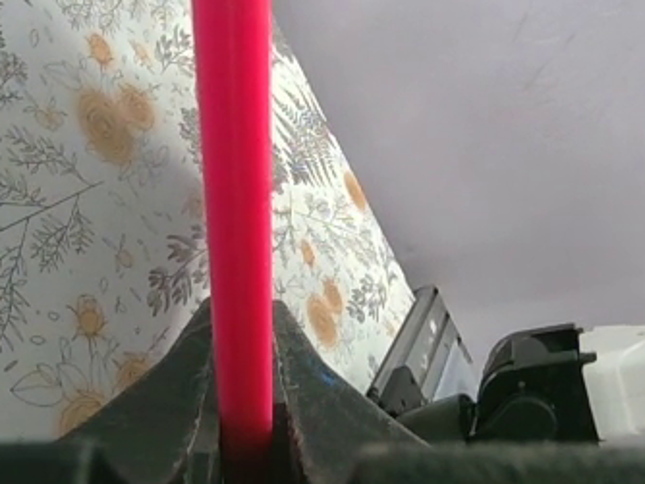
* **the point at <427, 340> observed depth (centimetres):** 72.8
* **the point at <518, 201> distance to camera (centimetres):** 77.0
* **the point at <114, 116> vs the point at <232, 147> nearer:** point at <232, 147>
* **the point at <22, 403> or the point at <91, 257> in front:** point at <22, 403>
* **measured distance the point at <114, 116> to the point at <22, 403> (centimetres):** 18.4
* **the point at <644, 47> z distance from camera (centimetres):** 70.0
